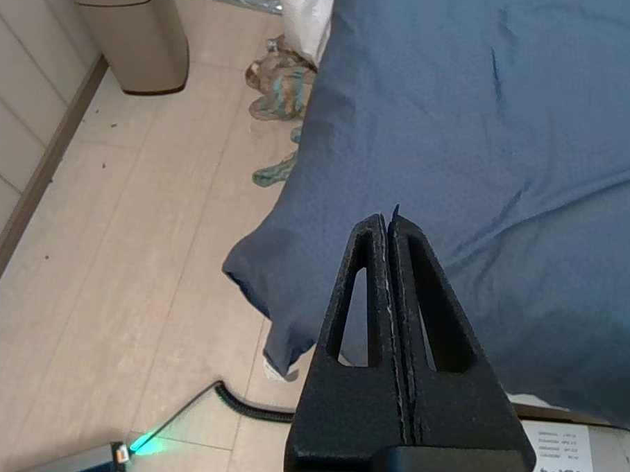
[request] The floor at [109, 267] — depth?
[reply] 108.1cm
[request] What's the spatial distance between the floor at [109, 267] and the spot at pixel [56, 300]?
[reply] 13.1cm
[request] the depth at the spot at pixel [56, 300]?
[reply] 105.1cm
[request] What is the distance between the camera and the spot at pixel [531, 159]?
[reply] 43.0cm
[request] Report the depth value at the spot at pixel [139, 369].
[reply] 99.1cm
